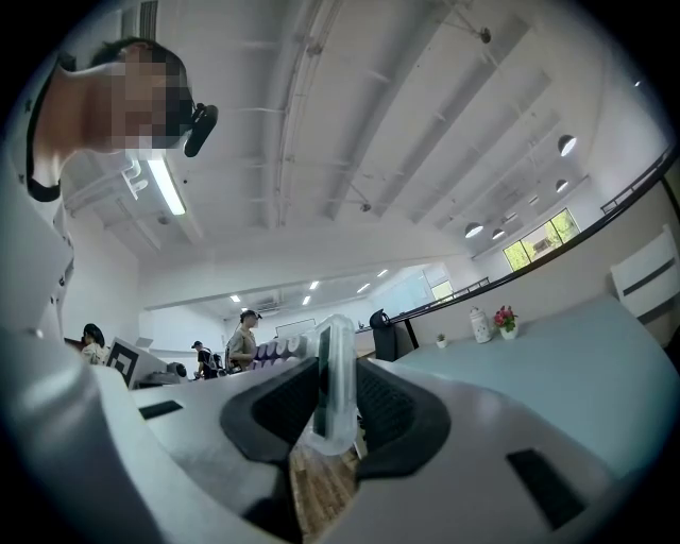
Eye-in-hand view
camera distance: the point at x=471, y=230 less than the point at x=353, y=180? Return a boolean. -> False
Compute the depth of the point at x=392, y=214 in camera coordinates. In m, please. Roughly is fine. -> 4.1 m.
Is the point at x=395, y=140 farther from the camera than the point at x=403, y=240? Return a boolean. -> False
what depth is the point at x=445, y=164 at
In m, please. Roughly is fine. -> 2.7 m.
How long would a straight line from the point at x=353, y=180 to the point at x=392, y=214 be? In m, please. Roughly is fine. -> 1.9 m.
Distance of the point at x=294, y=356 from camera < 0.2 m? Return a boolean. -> True
